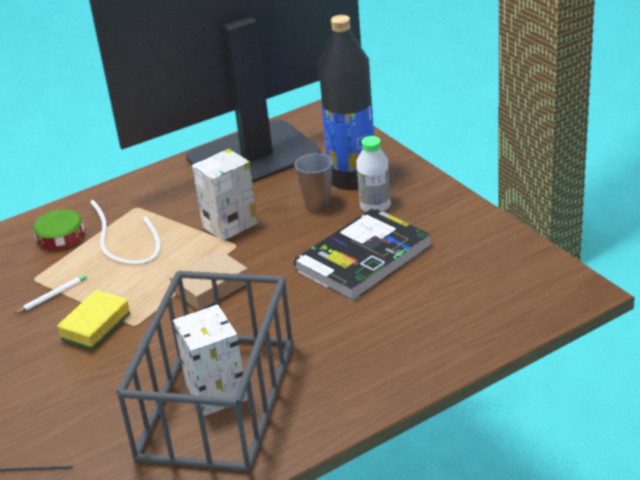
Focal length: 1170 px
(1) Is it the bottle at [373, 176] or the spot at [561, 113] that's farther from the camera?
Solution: spot at [561, 113]
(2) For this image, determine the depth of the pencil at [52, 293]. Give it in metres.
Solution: 1.89
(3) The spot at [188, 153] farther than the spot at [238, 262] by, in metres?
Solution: 0.34
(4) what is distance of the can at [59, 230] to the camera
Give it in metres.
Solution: 2.00
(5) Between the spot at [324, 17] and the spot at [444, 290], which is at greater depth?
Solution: spot at [324, 17]
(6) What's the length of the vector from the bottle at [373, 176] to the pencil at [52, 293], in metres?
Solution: 0.57
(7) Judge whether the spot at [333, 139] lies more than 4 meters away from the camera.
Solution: no
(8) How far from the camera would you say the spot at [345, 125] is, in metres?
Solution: 2.01
